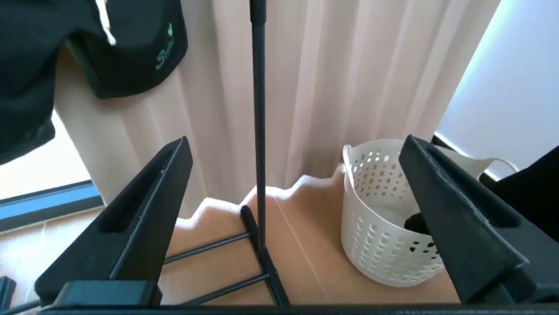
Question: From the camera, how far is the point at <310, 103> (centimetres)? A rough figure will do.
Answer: 95 cm.

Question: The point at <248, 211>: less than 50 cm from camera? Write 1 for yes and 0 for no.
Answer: 0

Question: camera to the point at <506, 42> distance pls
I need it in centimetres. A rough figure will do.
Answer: 98 cm.

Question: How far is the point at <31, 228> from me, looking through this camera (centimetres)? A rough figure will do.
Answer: 100 cm.

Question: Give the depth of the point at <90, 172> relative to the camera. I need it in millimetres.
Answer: 746 mm.

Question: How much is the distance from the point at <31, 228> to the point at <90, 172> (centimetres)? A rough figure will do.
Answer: 51 cm.

